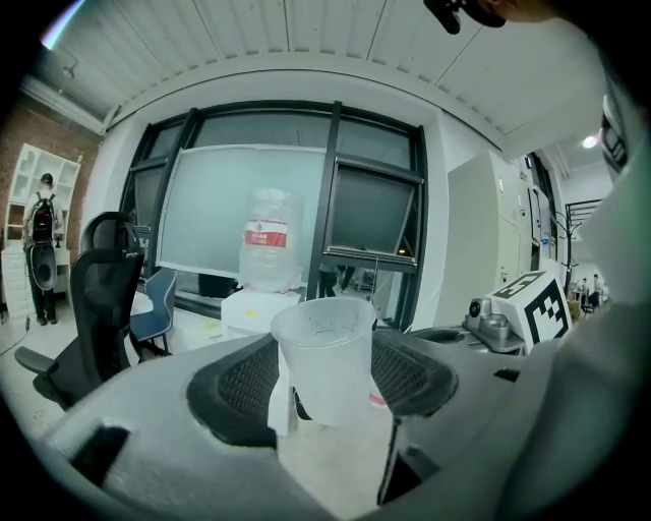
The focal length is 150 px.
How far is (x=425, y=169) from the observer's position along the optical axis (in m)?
1.194

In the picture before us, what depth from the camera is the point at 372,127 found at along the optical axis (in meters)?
1.322

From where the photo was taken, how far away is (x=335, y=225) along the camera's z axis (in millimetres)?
1375

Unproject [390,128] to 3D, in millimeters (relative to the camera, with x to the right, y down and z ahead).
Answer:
(711, -1428, 1293)

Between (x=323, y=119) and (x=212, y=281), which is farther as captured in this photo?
(x=212, y=281)

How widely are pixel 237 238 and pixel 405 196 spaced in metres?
1.608

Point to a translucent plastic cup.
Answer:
(323, 359)

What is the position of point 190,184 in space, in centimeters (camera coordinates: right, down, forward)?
(-132.6, -74.7, 114.5)

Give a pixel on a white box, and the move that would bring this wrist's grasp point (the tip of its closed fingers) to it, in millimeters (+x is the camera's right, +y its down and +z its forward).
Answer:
(255, 302), offset (-279, 116, 455)

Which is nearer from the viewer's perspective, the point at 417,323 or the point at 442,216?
the point at 442,216

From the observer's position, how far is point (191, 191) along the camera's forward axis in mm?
1150

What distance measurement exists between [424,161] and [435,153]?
0.143 m

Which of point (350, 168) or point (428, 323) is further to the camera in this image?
point (350, 168)

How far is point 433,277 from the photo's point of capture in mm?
1066

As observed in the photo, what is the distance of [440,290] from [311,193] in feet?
4.179

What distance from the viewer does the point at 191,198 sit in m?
1.154

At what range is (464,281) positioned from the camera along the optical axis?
2.545 feet

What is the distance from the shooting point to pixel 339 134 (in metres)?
1.302

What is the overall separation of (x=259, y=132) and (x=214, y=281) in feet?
5.530
